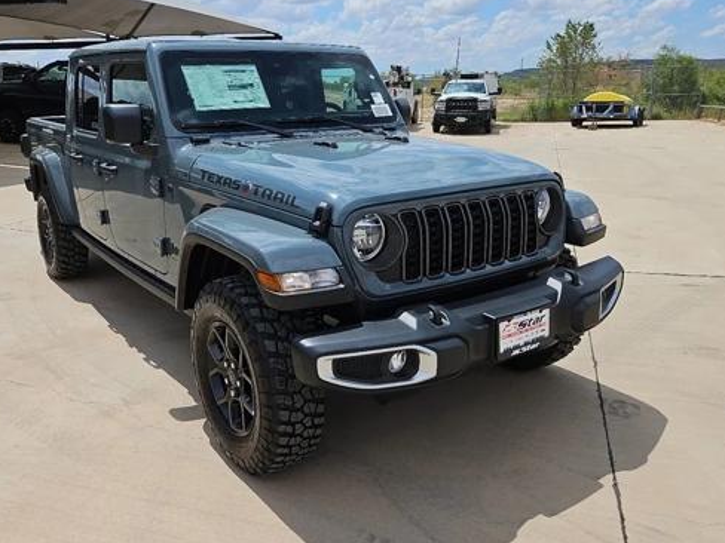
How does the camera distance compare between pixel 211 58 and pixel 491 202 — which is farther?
pixel 211 58

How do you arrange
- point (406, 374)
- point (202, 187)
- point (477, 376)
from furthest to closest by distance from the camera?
point (477, 376)
point (202, 187)
point (406, 374)

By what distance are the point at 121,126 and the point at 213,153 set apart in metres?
0.49

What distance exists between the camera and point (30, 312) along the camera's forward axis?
477cm

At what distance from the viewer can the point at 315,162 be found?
308 centimetres

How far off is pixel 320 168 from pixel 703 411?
2.32 m

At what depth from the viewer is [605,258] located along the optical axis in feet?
11.2

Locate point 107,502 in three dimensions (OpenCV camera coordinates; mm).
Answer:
(-1020, 922, 2760)

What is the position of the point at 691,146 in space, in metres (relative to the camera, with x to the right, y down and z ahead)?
(7.96, -3.05, 16.68)

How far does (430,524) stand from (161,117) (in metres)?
2.32

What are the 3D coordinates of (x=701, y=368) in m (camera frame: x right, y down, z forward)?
(1.96, 0.56, 4.06)

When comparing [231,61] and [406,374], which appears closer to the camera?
[406,374]

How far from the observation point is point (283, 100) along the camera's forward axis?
3785mm

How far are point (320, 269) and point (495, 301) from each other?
2.50 ft

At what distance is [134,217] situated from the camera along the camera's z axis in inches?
154

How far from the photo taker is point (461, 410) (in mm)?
3516

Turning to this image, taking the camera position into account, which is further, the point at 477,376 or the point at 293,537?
the point at 477,376

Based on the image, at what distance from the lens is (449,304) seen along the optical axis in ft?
9.30

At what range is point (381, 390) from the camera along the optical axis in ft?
8.18

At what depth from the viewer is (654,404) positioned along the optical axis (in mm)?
3632

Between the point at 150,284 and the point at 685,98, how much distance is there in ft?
100.0

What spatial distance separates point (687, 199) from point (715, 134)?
42.2ft

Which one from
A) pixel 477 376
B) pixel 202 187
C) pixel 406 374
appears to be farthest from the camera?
pixel 477 376
